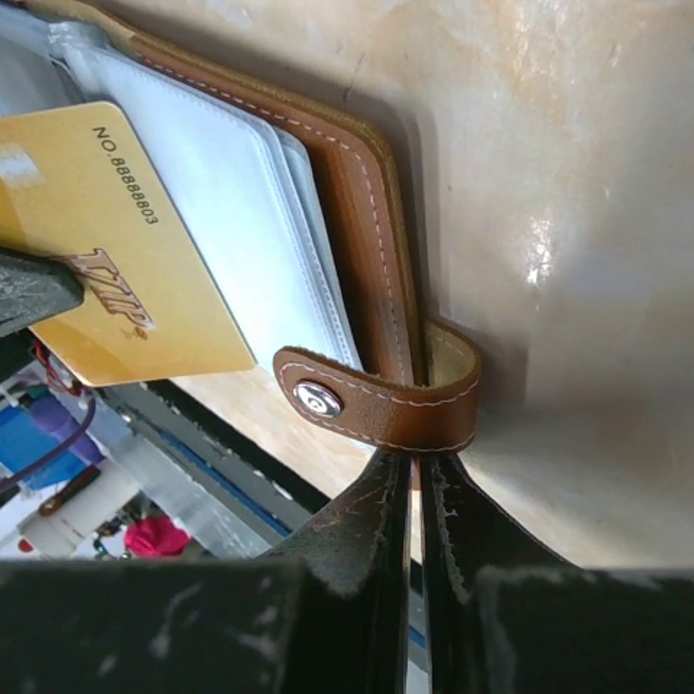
In a 180-degree rotated copy of this photo, is the gripper to the right of the tan-yellow credit card at pixel 36,184?
no
Pushing it toward the image centre, which direction does the tan-yellow credit card at pixel 36,184 go: right or left?
right
